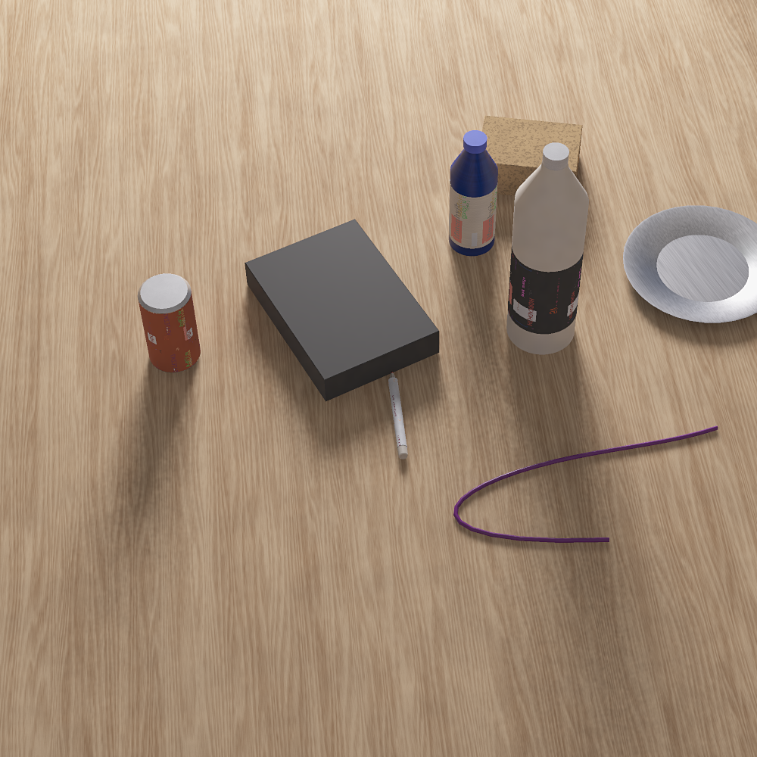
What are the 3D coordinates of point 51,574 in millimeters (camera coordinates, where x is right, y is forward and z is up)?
(-380, 1927, -228)

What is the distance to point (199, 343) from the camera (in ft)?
6.960

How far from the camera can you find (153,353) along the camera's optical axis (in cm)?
209.5

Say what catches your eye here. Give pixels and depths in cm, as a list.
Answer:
- box [341, 309]: 212.1 cm

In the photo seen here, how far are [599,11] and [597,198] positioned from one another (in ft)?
1.337

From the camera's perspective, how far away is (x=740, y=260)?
221.6 cm

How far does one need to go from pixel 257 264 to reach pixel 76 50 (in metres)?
0.576

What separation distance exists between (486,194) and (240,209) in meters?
0.362

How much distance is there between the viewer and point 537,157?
2.270 m

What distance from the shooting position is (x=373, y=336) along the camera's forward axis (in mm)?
2091

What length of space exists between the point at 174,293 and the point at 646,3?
972 mm

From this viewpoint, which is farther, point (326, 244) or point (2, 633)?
point (326, 244)

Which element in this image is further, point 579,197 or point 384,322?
point 384,322

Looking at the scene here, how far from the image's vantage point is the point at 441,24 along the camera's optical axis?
2543 mm

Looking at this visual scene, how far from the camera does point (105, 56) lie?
251.0cm

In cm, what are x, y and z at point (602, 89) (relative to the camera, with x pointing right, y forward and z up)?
(32.9, 244.2, 42.4)

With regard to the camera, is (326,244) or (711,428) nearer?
(711,428)

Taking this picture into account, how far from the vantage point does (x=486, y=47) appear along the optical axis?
250.7 centimetres
